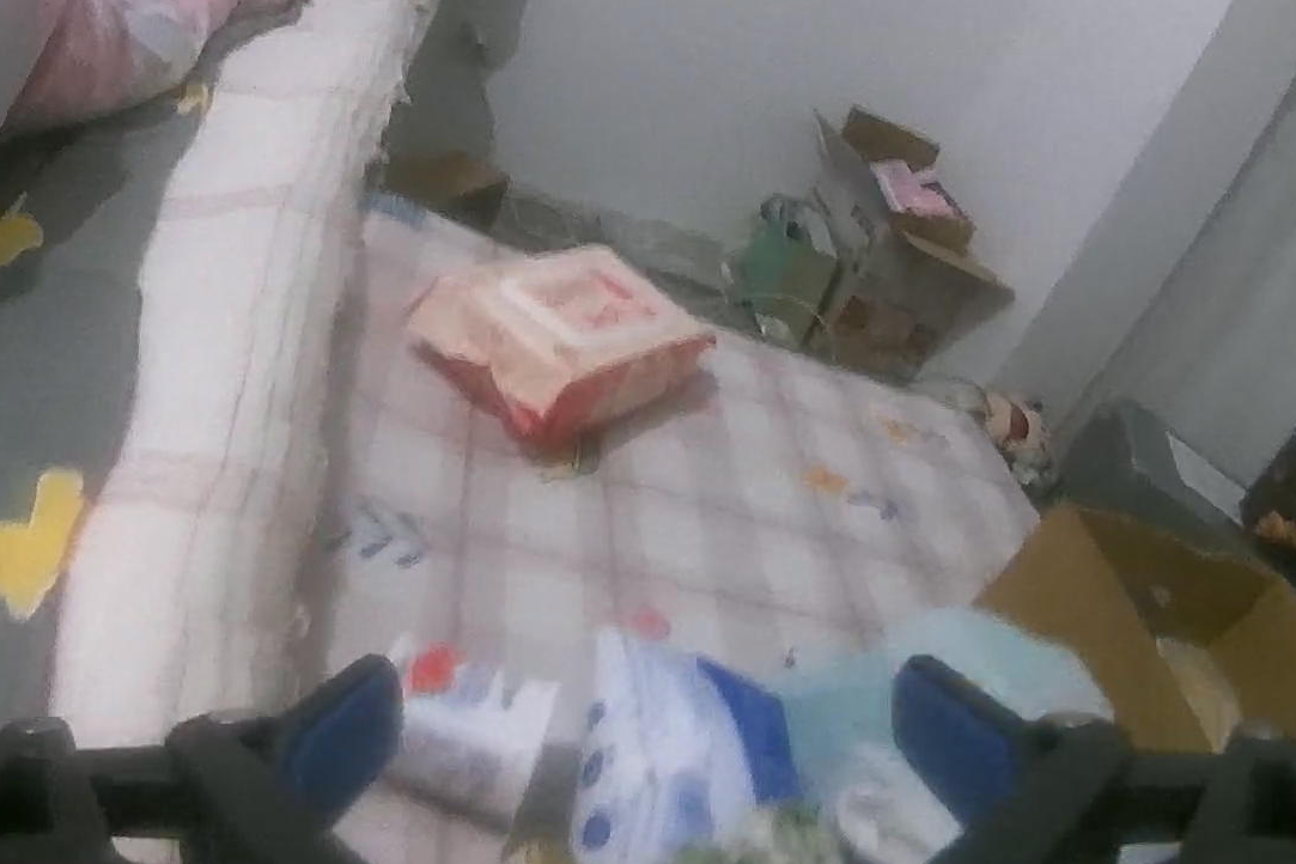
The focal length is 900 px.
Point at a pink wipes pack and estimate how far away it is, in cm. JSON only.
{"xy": [563, 340], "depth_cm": 48.5}
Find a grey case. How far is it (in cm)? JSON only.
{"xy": [1155, 460], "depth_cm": 120.7}
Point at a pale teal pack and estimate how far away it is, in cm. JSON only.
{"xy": [1010, 655], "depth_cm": 34.4}
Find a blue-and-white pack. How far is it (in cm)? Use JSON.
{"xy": [676, 759], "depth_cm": 29.7}
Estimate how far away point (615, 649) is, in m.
0.348
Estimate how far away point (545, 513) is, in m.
0.452
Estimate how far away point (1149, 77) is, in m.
1.454
